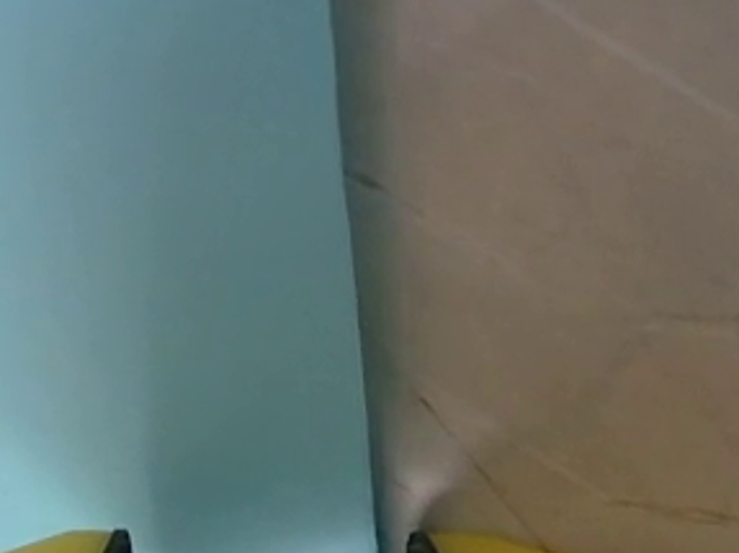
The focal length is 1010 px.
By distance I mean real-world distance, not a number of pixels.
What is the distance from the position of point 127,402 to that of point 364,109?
43mm

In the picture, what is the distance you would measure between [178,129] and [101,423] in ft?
0.124

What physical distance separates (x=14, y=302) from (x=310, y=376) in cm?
3.5

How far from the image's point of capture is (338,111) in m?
0.077

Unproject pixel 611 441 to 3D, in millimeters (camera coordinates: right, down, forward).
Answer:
(18, 12, 80)

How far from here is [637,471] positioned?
80 mm

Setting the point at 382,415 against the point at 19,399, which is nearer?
the point at 382,415

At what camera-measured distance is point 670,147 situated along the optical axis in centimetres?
6.7

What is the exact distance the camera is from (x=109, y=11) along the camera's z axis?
0.079m

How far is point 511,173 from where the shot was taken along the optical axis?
0.073m

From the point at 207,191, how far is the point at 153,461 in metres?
0.034

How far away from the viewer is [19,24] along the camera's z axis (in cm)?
8.4

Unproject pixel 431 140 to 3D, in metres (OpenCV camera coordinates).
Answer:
(0.004, -0.010, 0.074)

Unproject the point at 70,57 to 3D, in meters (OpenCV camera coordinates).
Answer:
(-0.026, -0.019, 0.084)

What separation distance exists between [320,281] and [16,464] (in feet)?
0.178

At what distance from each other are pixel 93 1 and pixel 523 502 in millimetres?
55

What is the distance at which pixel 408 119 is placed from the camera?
0.074 metres

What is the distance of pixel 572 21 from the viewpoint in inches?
2.58

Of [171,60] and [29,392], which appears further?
[29,392]

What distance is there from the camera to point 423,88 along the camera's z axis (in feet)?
0.238
